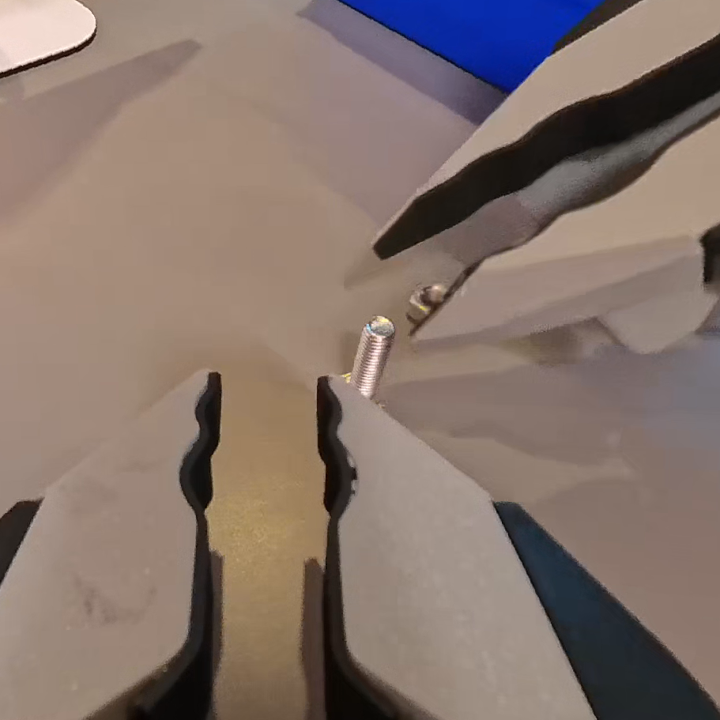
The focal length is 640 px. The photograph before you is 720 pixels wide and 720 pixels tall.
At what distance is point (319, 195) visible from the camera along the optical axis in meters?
0.29

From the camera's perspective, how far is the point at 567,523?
0.20m

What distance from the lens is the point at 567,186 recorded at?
197 mm

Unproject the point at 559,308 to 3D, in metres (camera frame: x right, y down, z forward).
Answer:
(0.044, -0.010, 0.157)

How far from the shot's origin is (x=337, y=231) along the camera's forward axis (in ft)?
0.90

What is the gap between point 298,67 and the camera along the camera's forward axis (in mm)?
355

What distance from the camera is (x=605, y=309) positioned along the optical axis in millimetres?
158

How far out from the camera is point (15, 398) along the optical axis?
0.647 ft

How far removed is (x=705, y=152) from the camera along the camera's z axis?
0.15 meters

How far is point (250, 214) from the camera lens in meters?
0.27
